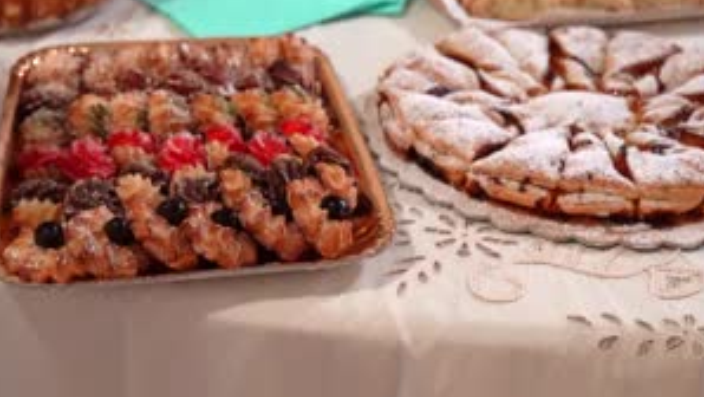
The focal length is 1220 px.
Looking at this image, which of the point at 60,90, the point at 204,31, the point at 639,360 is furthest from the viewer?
the point at 204,31

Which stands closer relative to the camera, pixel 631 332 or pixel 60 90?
pixel 631 332

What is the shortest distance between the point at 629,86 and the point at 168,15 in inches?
18.1

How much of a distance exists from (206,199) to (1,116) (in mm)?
274

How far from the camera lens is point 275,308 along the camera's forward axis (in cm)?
78

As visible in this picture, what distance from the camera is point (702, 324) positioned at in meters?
0.79

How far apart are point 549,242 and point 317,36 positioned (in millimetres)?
419

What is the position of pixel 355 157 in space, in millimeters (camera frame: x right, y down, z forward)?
(2, -30, 887)

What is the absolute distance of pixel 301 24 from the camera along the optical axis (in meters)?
1.21

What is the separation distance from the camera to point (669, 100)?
101 cm

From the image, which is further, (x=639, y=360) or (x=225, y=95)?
(x=225, y=95)

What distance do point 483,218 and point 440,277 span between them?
73 mm

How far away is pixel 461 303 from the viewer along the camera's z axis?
80 centimetres

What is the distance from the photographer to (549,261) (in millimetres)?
836

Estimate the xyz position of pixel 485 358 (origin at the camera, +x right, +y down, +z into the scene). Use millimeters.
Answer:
(83, 100, 781)

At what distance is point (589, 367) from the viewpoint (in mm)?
778

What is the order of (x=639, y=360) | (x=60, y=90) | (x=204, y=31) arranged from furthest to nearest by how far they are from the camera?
(x=204, y=31)
(x=60, y=90)
(x=639, y=360)

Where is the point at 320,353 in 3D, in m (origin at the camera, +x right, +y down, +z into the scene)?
(-0.02, 0.10, 0.78)

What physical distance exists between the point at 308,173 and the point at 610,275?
0.21m

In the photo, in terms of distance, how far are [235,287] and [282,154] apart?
0.11m

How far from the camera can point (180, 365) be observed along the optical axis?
798 millimetres

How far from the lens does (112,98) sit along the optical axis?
95cm

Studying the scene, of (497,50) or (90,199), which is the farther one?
(497,50)
